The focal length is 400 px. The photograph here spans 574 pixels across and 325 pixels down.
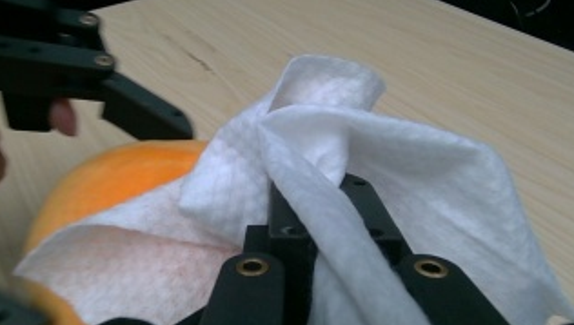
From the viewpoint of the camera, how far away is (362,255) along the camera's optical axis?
0.068 m

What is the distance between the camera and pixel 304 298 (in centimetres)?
7.8

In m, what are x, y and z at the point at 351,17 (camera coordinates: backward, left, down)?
(-0.481, -0.077, -0.174)

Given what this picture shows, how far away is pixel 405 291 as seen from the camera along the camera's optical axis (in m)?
0.062

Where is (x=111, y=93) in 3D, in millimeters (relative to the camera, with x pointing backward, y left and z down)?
(-154, 69, -27)

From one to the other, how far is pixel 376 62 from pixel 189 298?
0.349 m

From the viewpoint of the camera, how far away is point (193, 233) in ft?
0.345

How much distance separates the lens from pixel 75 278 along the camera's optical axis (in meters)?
0.103

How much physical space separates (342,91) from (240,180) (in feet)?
0.176

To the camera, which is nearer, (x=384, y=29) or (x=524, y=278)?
(x=524, y=278)

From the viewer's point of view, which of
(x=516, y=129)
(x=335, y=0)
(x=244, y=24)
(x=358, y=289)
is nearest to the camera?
(x=358, y=289)

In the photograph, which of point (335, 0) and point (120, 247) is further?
point (335, 0)

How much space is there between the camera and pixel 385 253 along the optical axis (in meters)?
0.078

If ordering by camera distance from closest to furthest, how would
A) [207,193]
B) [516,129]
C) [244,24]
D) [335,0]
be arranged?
[207,193], [516,129], [244,24], [335,0]

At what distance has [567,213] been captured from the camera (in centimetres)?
26.5

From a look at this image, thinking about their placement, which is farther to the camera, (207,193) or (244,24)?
(244,24)

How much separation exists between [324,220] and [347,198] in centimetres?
1.8

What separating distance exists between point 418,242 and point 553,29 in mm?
2046

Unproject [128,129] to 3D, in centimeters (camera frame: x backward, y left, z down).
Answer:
(-16.6, 6.7, -1.4)

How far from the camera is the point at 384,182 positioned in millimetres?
121

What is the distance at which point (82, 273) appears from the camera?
0.339 feet

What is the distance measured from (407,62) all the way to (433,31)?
0.088m
